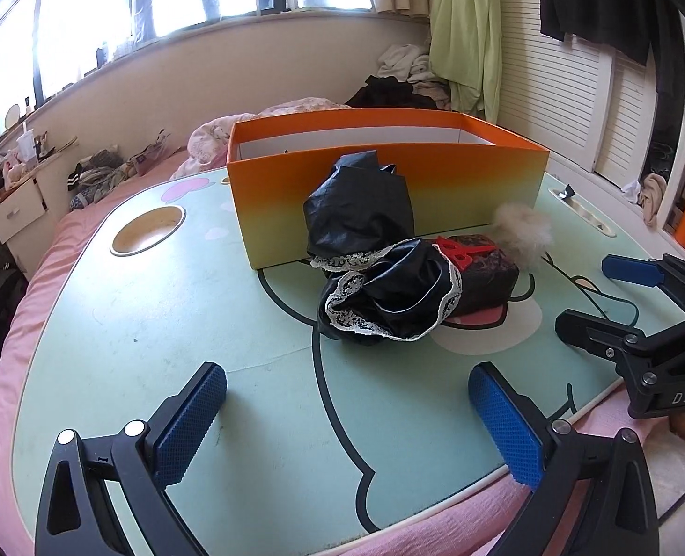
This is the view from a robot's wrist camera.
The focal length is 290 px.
the green lap table at (160, 326) distance to camera:
138 millimeters
Euclidean distance the green lap table at (160, 326) to the open orange-to-yellow box at (472, 185):
214 millimeters
real distance the red ornament at (465, 252) to the surface at (148, 265):
210 millimeters
distance from camera to the open orange-to-yellow box at (472, 185):
174 millimeters
depth order the surface at (377, 96) vs the surface at (359, 442) - farther:
the surface at (377, 96)
camera range to the red ornament at (465, 252):
136 millimeters
